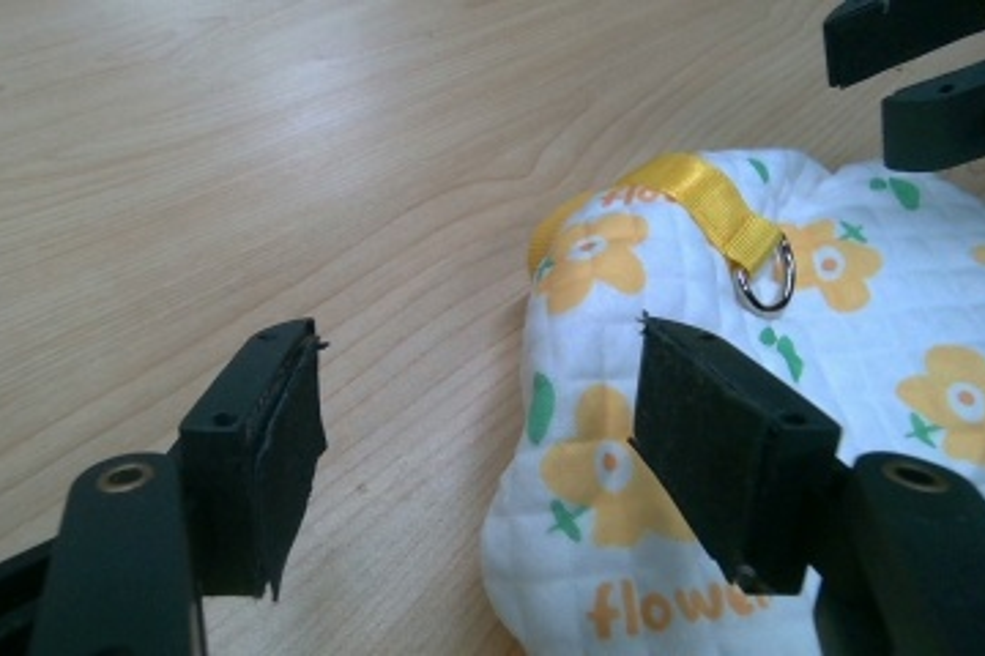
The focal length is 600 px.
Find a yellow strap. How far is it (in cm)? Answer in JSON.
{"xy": [677, 173], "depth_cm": 14.7}
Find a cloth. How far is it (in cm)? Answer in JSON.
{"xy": [606, 583], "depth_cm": 10.3}
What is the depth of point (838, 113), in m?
0.278
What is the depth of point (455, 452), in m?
0.165
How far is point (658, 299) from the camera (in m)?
0.126
